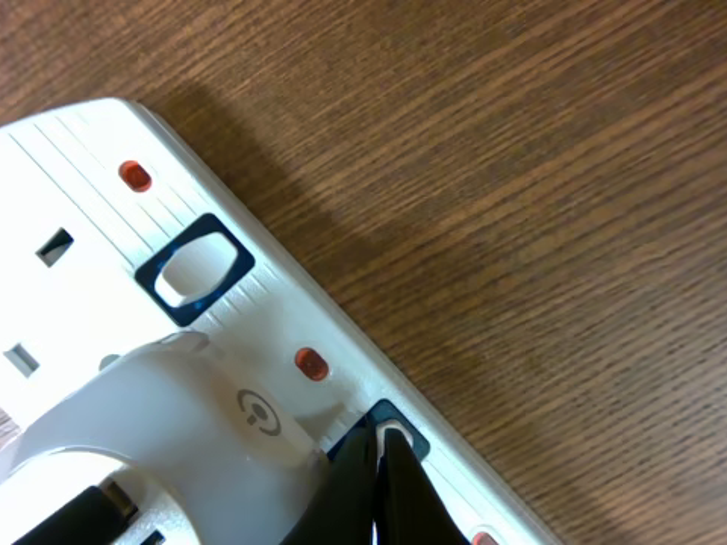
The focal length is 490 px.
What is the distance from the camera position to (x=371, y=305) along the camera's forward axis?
0.405ft

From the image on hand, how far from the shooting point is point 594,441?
0.120 meters

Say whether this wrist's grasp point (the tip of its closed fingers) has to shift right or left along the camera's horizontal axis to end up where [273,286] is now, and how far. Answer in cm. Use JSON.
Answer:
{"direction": "left", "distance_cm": 2.2}

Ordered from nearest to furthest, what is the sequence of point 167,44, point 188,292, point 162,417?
point 162,417 < point 188,292 < point 167,44

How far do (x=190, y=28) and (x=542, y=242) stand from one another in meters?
0.102

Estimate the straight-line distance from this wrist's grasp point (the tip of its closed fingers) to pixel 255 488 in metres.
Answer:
0.029

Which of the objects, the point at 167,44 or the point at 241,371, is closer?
the point at 241,371

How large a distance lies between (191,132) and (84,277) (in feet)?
0.146

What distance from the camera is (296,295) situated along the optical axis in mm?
107

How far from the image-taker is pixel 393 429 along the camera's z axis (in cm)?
9.0

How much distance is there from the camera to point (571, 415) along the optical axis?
12.0 centimetres

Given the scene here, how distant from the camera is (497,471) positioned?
0.124 meters

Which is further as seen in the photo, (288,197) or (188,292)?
(288,197)

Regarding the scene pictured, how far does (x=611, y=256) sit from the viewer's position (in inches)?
4.57

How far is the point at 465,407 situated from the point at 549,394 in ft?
0.068

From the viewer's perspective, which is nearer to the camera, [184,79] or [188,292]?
[188,292]

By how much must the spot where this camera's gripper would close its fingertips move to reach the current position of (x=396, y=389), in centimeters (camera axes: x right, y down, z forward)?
(0.5, -0.9, 1.4)

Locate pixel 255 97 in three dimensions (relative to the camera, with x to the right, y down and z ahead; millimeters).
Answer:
(-27, -43, 122)

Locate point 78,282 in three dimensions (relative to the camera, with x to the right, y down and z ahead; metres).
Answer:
(-0.060, 0.002, 0.104)

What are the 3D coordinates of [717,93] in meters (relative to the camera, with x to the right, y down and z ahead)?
(0.082, -0.041, 0.110)

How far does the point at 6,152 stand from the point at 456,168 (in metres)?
0.098

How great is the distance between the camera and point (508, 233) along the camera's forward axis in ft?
0.388

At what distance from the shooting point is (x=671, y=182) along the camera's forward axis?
0.113 meters

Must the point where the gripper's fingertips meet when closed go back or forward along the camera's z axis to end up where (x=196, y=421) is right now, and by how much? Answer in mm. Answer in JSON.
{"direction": "back", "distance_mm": 22}

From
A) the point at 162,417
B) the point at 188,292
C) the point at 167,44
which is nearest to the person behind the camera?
the point at 162,417
